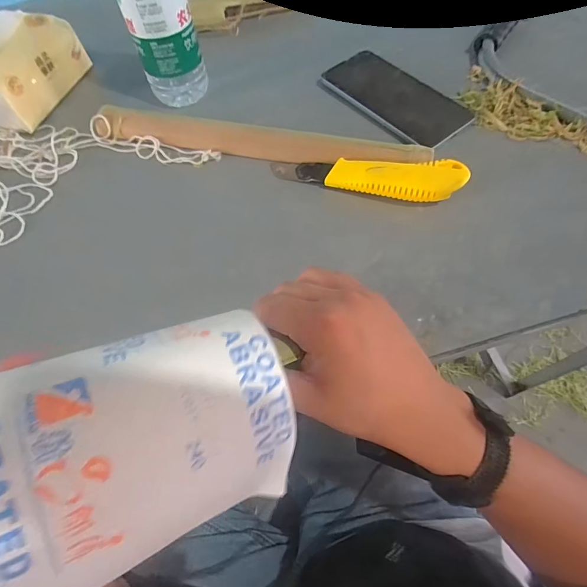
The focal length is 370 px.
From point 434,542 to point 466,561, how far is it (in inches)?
1.22

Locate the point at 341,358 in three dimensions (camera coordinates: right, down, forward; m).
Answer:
(0.026, 0.035, 0.200)

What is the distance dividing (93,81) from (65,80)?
0.038 m

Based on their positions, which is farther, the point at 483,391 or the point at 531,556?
the point at 483,391

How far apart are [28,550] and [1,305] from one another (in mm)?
474

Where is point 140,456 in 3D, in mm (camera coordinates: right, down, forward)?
(-56, 59, 134)

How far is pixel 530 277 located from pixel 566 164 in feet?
0.451

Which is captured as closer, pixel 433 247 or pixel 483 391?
pixel 433 247

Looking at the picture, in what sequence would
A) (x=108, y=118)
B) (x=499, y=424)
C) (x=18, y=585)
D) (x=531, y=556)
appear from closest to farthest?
(x=18, y=585)
(x=499, y=424)
(x=531, y=556)
(x=108, y=118)

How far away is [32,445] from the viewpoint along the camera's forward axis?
122 millimetres

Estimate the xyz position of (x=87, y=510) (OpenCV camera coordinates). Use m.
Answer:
(-0.071, 0.074, 0.125)

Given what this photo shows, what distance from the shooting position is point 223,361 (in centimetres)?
15.7

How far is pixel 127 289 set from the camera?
2.124 ft

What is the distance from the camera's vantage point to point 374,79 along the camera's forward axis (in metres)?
0.398

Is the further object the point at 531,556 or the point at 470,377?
the point at 470,377

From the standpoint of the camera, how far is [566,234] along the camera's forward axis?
11.69 inches

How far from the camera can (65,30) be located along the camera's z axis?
1.326 ft

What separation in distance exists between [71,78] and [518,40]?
1.778 ft

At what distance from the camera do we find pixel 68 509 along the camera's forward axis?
12.3 centimetres

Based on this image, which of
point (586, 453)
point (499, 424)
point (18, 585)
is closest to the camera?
point (18, 585)

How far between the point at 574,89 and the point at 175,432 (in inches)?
21.48

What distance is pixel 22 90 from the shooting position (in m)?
0.371

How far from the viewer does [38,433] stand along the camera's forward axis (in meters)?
0.124
